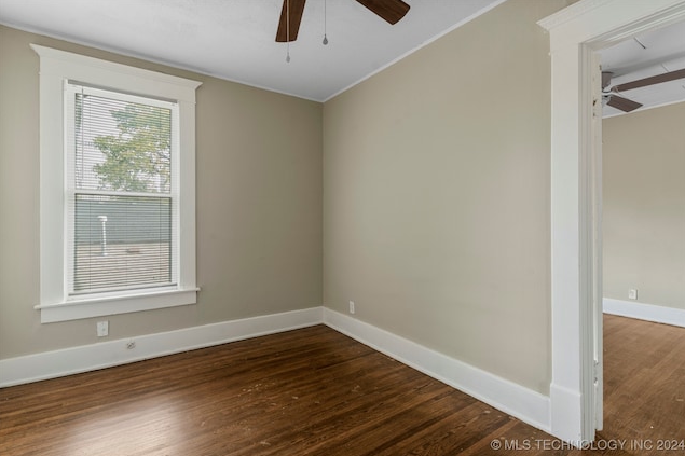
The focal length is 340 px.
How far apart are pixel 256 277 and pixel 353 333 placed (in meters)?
1.21

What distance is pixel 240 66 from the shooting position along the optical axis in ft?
10.4

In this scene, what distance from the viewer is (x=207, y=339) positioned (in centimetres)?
335

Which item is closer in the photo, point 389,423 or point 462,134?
point 389,423

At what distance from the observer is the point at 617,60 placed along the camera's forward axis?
3059mm

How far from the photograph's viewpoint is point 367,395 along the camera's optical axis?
93.9 inches

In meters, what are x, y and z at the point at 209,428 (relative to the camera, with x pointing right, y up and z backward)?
(-0.80, -1.20, -2.01)

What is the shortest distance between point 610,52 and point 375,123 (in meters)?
2.08

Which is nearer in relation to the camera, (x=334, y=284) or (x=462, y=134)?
(x=462, y=134)

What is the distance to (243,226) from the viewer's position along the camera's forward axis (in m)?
3.56

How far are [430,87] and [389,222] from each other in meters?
1.20

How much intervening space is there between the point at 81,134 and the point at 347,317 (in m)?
2.99

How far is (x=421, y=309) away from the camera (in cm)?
284

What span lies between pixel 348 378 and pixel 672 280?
14.2 feet

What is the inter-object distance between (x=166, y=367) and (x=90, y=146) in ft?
6.51

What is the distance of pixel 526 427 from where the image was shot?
6.58 feet

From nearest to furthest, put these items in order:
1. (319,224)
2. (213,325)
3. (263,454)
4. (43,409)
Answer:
(263,454), (43,409), (213,325), (319,224)

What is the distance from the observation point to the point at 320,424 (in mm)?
2057

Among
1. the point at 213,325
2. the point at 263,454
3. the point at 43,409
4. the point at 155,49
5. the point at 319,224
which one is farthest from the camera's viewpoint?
the point at 319,224

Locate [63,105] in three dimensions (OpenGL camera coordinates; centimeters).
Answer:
(-225, 99, -270)

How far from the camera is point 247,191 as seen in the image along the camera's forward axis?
3.59m

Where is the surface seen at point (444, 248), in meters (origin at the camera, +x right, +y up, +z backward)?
(0.80, -0.16, -2.63)

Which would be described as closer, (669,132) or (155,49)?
(155,49)
